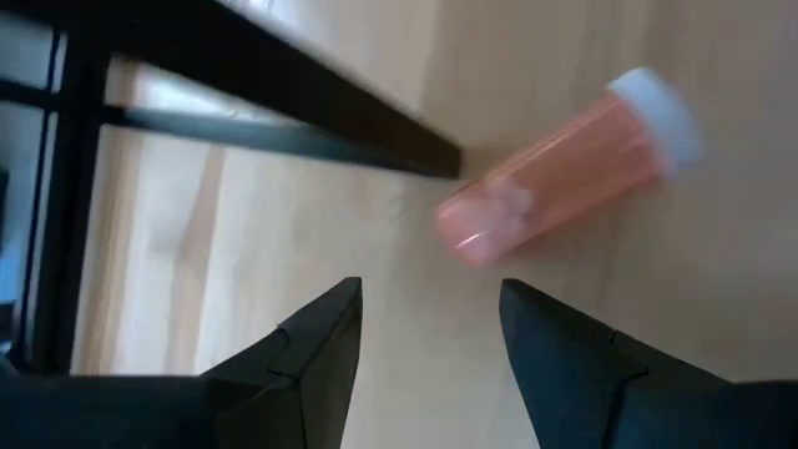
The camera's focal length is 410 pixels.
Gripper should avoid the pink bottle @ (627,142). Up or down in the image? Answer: down
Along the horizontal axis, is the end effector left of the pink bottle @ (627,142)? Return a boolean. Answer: true
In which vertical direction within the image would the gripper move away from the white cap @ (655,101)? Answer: down
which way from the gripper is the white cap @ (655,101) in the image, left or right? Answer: right
